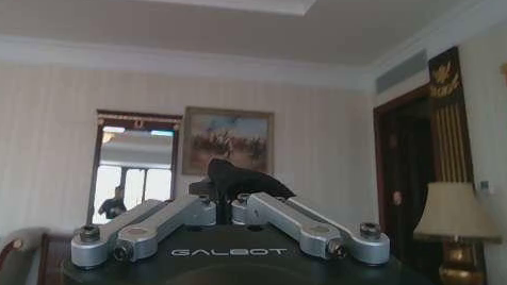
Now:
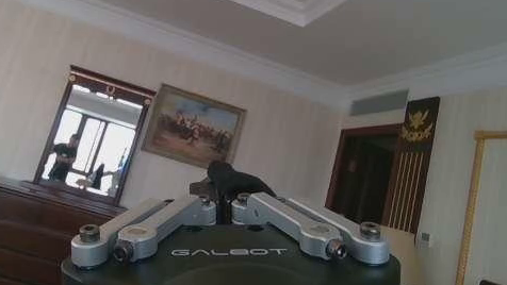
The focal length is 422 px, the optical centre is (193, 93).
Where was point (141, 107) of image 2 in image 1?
[171, 134]
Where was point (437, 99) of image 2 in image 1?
[454, 48]
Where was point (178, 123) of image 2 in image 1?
[211, 141]
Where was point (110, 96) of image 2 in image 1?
[139, 130]
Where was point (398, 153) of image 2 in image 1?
[434, 112]
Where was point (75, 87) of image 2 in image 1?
[105, 129]
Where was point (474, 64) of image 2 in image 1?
[480, 4]
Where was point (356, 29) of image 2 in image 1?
[355, 2]
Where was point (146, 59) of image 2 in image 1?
[166, 87]
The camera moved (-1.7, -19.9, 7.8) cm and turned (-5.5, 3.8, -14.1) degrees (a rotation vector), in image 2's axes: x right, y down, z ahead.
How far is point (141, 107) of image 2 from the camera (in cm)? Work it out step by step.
In image 1: (171, 134)
Lens distortion: small
Without the rotation = (171, 134) rotated by (5.5, -3.8, 14.1) degrees = (139, 84)
Shift in y = 84 - 107 = -23 px
Pixels from centre = 84 - 93 = -9 px
Depth = (focal length × move down - pixels from centre × move ahead) / shift = (422 × (-19.9) - (-9) × 7.8) / (-23) = (-8397.8 - (-70.2)) / (-23) = -8327.6 / (-23) = 362.1 cm
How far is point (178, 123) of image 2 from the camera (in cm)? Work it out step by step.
In image 1: (211, 141)
Lens distortion: small
Without the rotation = (211, 141) rotated by (5.5, -3.8, 14.1) degrees = (176, 100)
Shift in y = 100 - 123 = -23 px
Pixels from centre = 100 - 93 = 7 px
Depth = (focal length × move down - pixels from centre × move ahead) / shift = (422 × (-19.9) - 7 × 7.8) / (-23) = (-8397.8 - 54.6) / (-23) = -8452.4 / (-23) = 367.5 cm
